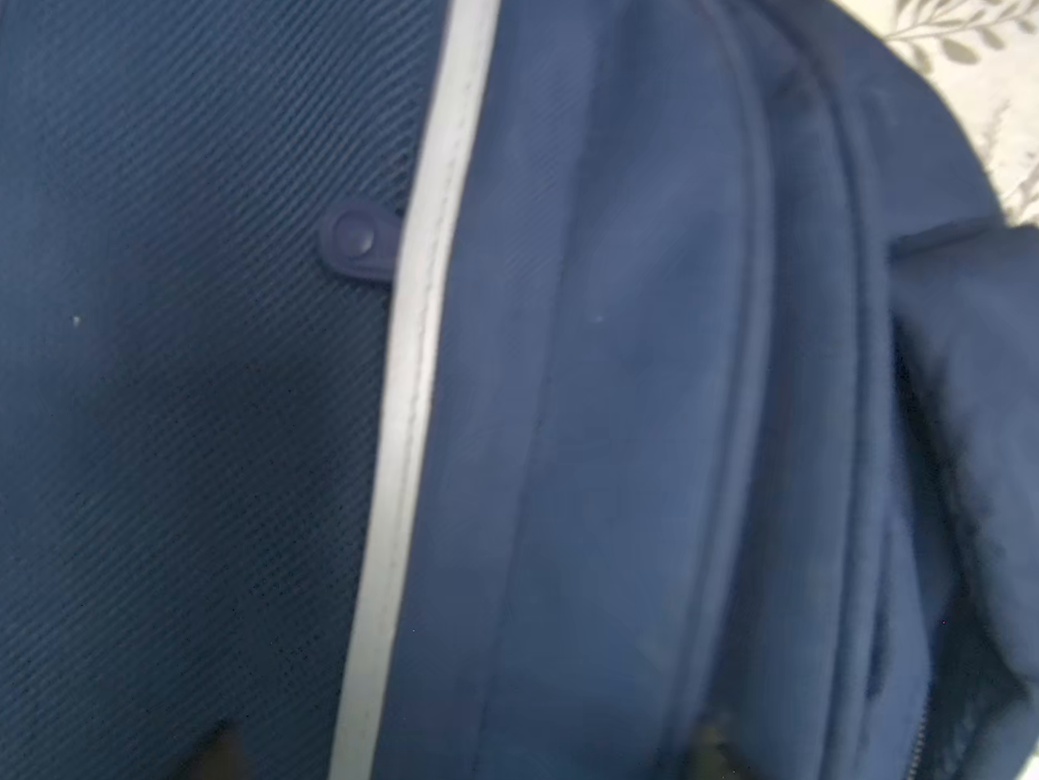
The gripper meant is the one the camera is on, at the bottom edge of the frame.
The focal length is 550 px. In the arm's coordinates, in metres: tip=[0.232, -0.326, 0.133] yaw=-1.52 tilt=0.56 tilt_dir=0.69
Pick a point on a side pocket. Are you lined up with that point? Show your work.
Side pocket: at (976, 451)
Going straight down, the gripper lands at: (454, 738)
Offset right in the picture ≈ 0.095 m
Offset up in the picture ≈ 0.045 m
Picture right, in the arm's axes = (cos(yaw), sin(yaw)) = (cos(-1.52), sin(-1.52)) = (0.051, -0.999)
Picture up, in the arm's axes = (-sin(yaw), cos(yaw)) = (0.999, 0.051)
Move = offset right × picture right + offset up × picture up = 0.095 × (0.051, -0.999) + 0.045 × (0.999, 0.051) = (0.050, -0.093) m
Goal = tip + move = (0.232, -0.326) + (0.050, -0.093) = (0.282, -0.419) m
Distance to move = √(0.050² + (-0.093)²) = 0.106 m
Lined up (within 0.02 m)? 0.106 ≥ 0.02, so no
